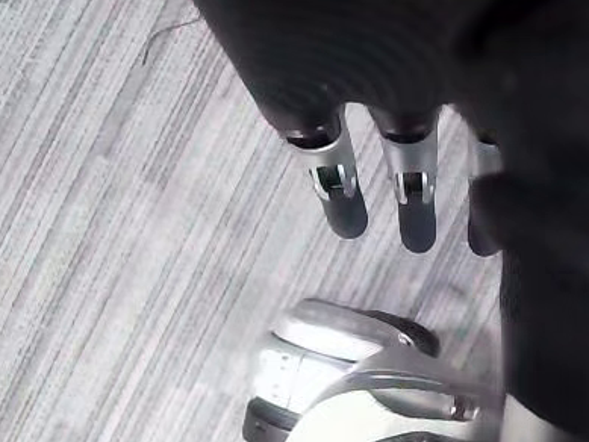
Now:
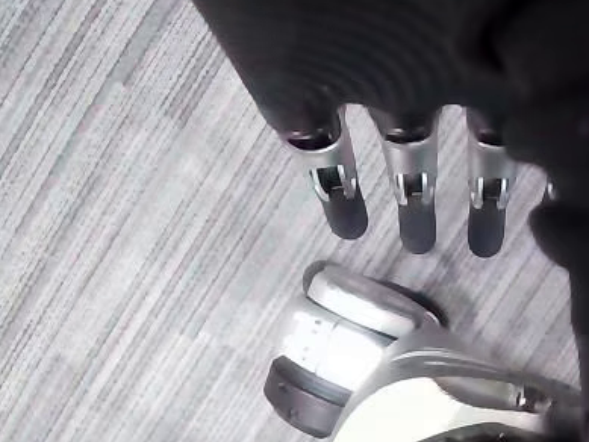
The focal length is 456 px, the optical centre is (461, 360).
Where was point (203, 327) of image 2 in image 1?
[198, 378]
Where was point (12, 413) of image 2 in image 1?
out of view
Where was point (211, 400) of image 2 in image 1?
out of view
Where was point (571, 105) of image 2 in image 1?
on the gripper
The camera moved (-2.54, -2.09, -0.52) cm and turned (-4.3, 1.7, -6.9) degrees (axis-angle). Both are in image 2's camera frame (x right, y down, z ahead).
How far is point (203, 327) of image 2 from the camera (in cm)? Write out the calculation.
In image 1: (198, 378)
Lens distortion: small
With the camera's turn undone = (198, 378) rotated by (4.3, -1.7, 6.9) degrees = (181, 311)
Shift in x = 181 - 203 = -22 px
Pixels from centre = 181 - 461 = -280 px
Depth = (focal length × move right - pixels from centre × move ahead) / shift = (456 × (-2.54) - (-280) × (-0.52)) / (-22) = (-1158.24 - 145.6) / (-22) = -1303.84 / (-22) = 59.3 cm
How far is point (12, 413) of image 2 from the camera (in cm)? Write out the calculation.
In image 1: out of view, so can't triangulate
Depth ≈ 58.2 cm
